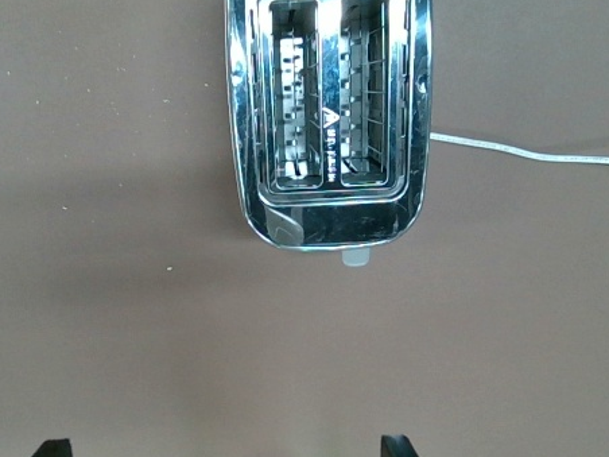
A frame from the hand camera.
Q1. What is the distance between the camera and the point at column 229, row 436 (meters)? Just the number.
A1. 0.682

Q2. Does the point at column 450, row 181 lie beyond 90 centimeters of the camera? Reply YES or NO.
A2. NO.

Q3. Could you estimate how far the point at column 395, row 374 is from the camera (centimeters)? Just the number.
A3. 66.9

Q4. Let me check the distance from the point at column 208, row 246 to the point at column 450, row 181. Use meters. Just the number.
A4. 0.289

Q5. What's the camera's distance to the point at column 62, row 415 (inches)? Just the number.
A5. 26.1

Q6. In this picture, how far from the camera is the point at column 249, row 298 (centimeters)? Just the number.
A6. 63.4

